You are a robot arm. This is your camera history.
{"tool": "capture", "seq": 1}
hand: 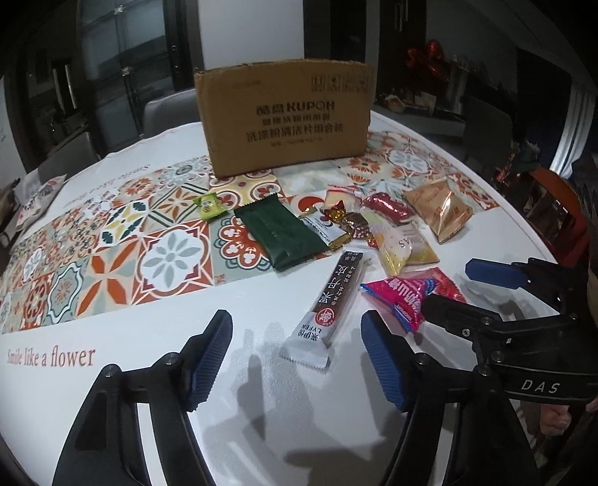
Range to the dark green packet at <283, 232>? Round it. Its depth is about 0.21 meters.
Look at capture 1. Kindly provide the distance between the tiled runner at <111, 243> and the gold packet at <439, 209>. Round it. My estimate is 0.39 meters.
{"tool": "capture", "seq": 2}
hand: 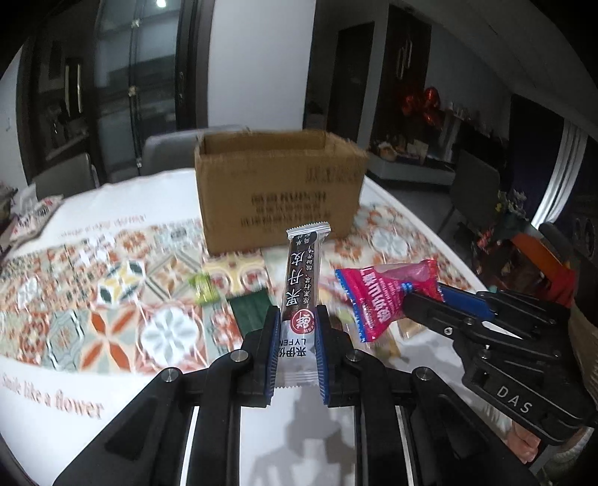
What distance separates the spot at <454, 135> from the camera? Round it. 2.33 meters, roughly.
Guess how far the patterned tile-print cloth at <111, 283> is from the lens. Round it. About 0.26 meters from the camera.
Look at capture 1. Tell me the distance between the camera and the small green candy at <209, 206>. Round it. It's roughly 0.24 meters from the lens.
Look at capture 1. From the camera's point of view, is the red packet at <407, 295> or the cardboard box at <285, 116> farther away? I think the cardboard box.
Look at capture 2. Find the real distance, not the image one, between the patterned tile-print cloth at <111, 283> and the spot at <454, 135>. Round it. It comes to 3.66 meters.
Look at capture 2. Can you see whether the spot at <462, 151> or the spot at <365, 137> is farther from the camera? The spot at <365, 137> is the farther one.
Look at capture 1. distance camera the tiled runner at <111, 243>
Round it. 0.23 meters or so.
